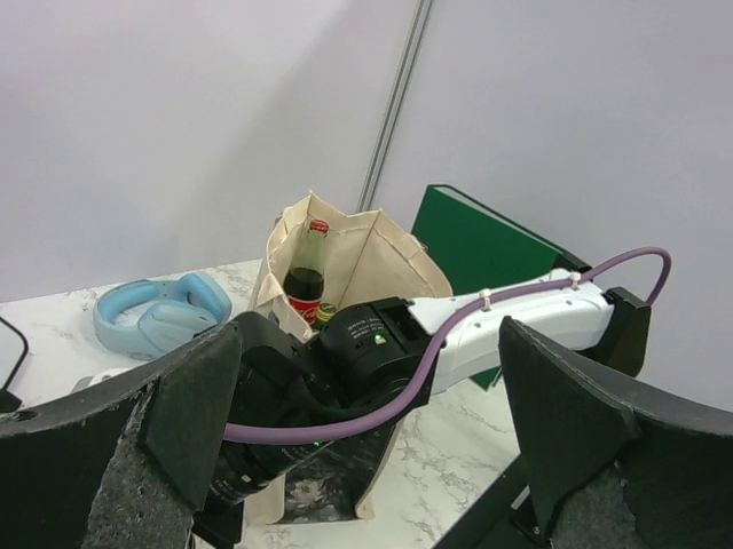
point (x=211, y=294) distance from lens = 76 centimetres
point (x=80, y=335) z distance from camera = 71 centimetres
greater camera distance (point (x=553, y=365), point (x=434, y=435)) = point (x=434, y=435)
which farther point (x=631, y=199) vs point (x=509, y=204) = point (x=509, y=204)
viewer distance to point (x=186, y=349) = 12 centimetres
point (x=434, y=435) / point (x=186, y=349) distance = 69 centimetres
